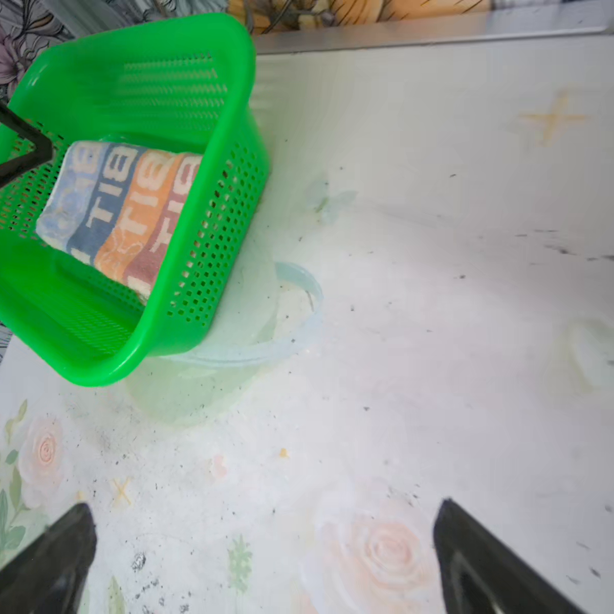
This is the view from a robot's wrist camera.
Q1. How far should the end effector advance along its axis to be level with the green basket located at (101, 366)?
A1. 0.133 m.

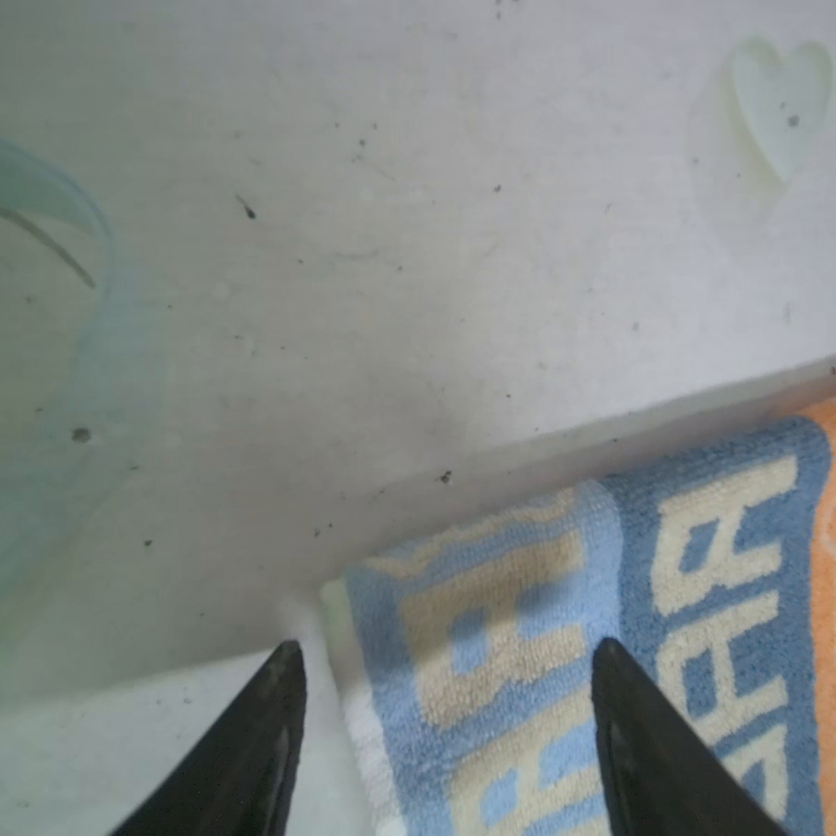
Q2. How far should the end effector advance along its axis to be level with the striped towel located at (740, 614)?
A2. 0.030 m.

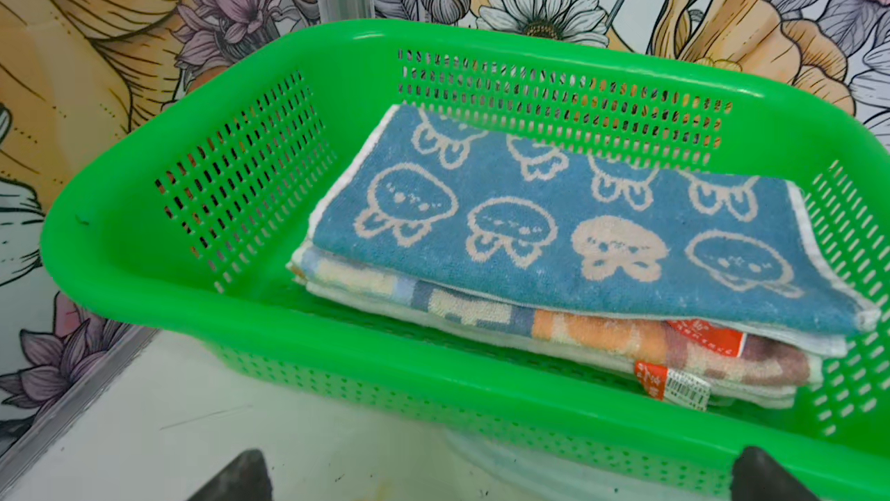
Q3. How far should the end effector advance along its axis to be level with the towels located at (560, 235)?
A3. 0.165 m.

